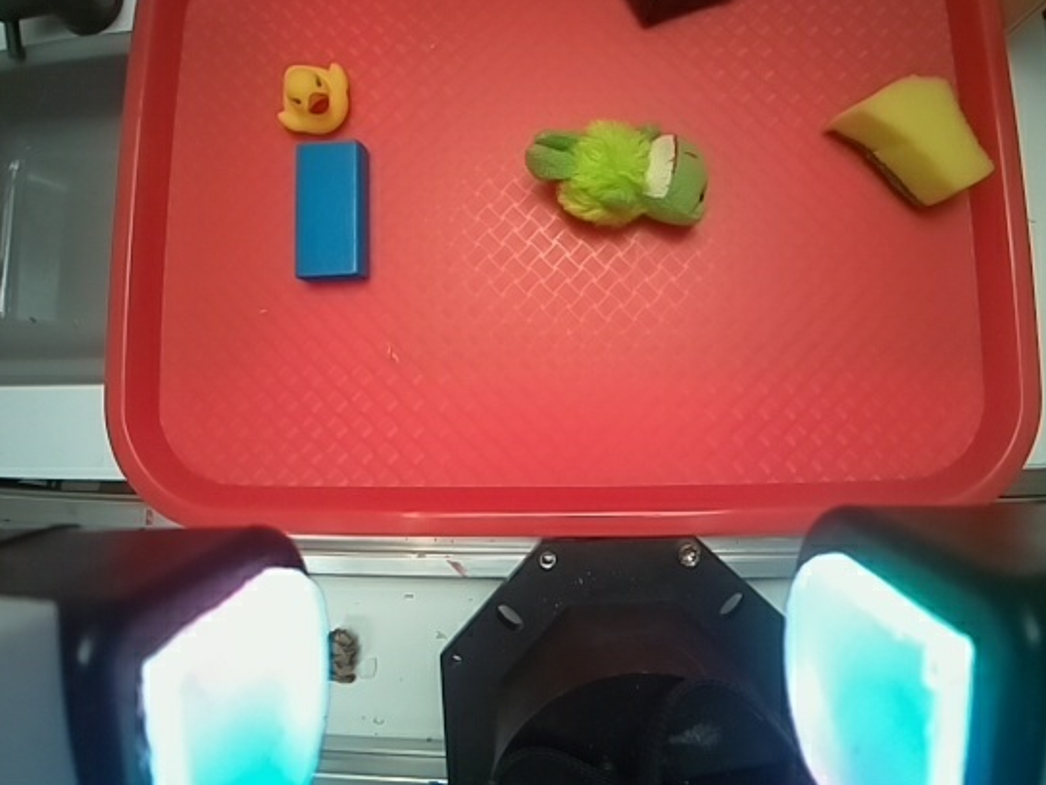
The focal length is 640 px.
To set a sponge in the same half of the image as the blue block at column 331, row 208, should the robot put it in the left or right half?
Left.
Swiping on a touchscreen showing this image from the green animal at column 622, row 177 straight over to the blue block at column 331, row 208, would the swipe go right or left?
Left.
Which way should the yellow rubber duck at column 312, row 97 slide to get farther from the centre of the photo, right or left?
Left.
If x increases rightward in the image, is the image x of the yellow sponge wedge at column 912, row 137 minus the image x of the green animal at column 622, row 177 positive or negative?
Positive.
Would taping a card over the left half of the image leave the yellow sponge wedge at column 912, row 137 mostly uncovered?
Yes.
